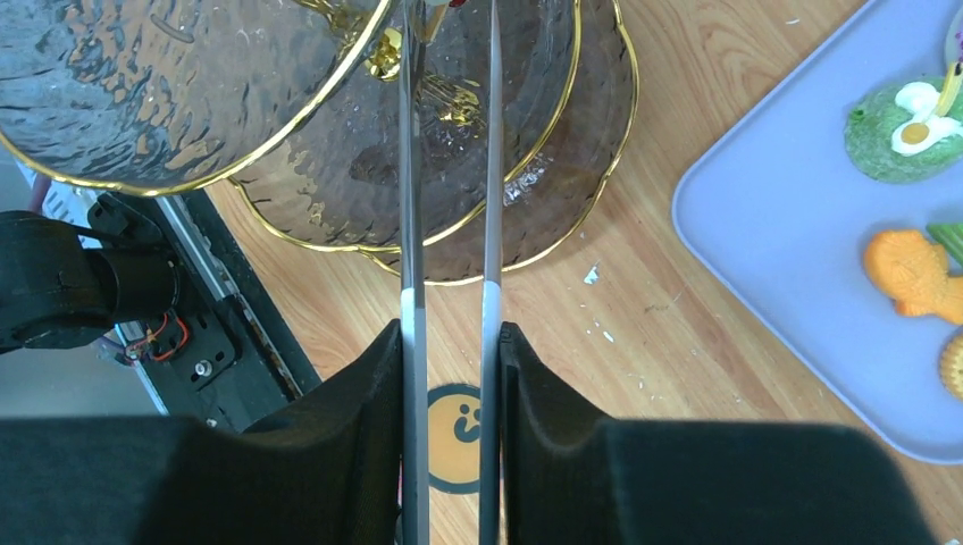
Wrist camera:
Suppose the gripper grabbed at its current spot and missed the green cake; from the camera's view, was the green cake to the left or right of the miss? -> Right.
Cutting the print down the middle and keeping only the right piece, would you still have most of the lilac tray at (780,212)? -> Yes.
